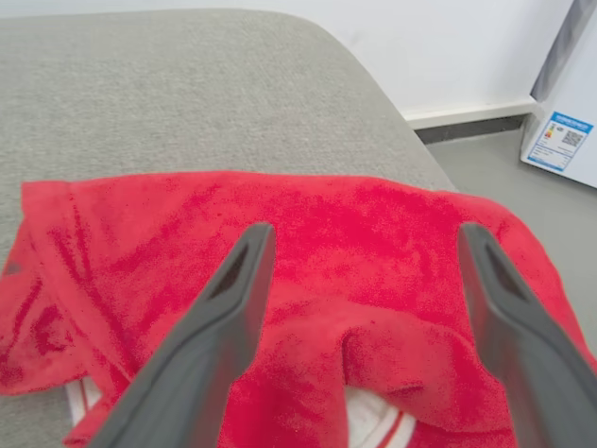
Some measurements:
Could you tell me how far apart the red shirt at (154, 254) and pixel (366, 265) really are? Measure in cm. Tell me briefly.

Straight-line distance, the red shirt at (154, 254) to pixel (366, 265): 8.0 cm.

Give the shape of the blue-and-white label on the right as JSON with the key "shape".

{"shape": "rectangular"}

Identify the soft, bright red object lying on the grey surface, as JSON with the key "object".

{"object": "cloth"}

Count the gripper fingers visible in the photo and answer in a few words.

Two gripper fingers

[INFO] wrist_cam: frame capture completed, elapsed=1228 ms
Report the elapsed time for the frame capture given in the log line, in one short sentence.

The frame capture took 1228 ms.

